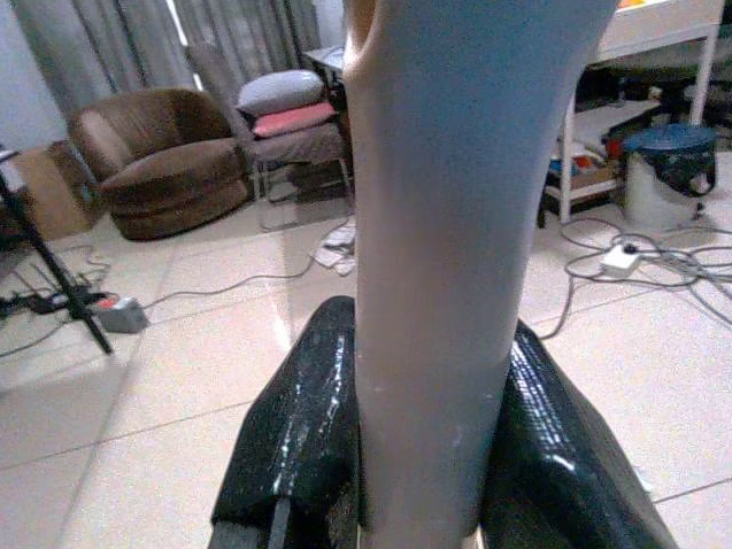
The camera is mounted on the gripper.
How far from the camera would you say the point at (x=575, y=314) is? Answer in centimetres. About 117.5cm.
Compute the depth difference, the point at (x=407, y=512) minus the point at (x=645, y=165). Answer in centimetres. About -127.3cm.
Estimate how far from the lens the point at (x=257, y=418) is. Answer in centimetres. About 6.1cm.
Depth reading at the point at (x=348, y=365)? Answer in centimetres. About 6.5cm.
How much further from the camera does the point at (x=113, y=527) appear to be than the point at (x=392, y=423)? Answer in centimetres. About 83.8cm.
